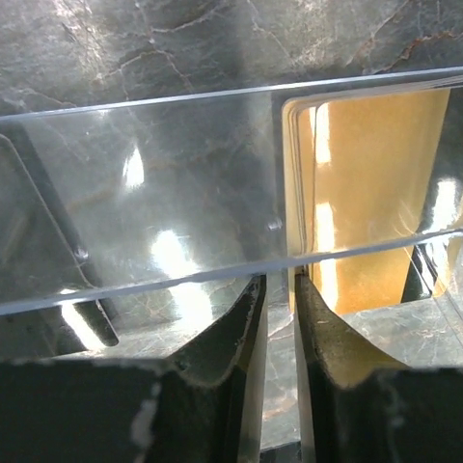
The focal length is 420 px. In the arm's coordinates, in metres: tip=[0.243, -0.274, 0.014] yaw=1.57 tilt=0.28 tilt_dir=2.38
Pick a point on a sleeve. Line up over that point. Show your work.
Sleeve: at (160, 193)
Where the gripper would land: (277, 271)
Error right in the picture ≈ -0.035 m
Error up in the picture ≈ 0.040 m
Picture right, in the arm's axes = (cos(yaw), sin(yaw)) = (cos(1.57), sin(1.57)) = (0.001, 1.000)
Picture up, in the arm's axes = (-sin(yaw), cos(yaw)) = (-1.000, 0.001)
Move = error right · picture right + error up · picture up = -0.035 · (0.001, 1.000) + 0.040 · (-1.000, 0.001) = (-0.040, -0.035) m
Target = tip + move = (0.243, -0.274) + (-0.040, -0.035) = (0.203, -0.309) m
Distance to move = √((-0.040)² + (-0.035)²) = 0.053 m
Already lined up (within 0.02 m)? 0.053 ≥ 0.02, so no
